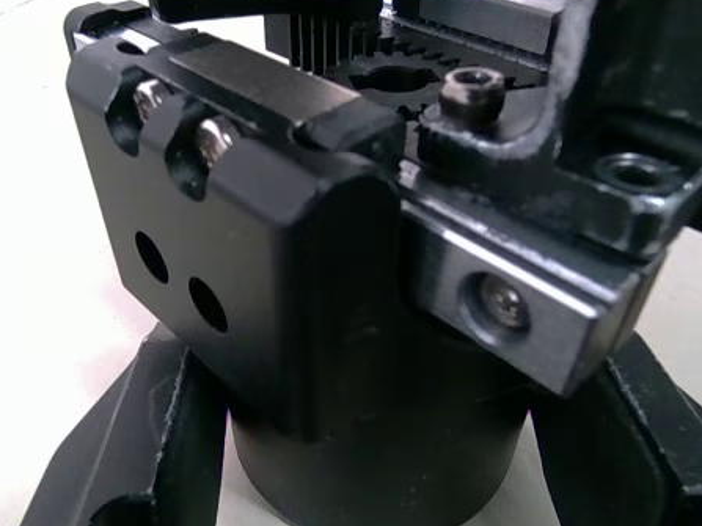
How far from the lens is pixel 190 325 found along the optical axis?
0.211 ft

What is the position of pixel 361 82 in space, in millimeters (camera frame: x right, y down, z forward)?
(1, -21, 71)

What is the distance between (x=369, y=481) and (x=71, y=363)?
66 mm

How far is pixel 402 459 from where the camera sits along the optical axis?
7.5 centimetres

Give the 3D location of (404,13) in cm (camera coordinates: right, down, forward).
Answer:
(0.7, -3.2, 8.1)

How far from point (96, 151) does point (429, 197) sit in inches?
1.42

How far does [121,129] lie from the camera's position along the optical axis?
0.06 m

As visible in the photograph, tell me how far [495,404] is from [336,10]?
5.1cm

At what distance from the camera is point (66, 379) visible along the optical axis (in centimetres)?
11.0

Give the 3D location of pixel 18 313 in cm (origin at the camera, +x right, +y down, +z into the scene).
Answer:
(-6.8, 1.0, 12.3)

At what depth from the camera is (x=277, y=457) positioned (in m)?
0.08

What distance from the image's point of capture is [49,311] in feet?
0.40

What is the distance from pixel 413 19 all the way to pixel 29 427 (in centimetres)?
9.0

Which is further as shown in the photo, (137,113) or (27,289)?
(27,289)

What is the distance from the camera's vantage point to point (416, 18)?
80 mm

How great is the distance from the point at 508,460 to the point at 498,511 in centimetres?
1.2

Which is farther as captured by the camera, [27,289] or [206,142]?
[27,289]

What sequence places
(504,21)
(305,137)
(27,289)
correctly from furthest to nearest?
(27,289) → (504,21) → (305,137)

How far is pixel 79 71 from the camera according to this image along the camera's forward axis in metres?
0.07

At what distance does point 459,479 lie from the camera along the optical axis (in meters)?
0.08

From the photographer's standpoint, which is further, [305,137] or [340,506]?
[340,506]

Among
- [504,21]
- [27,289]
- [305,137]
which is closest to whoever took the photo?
[305,137]
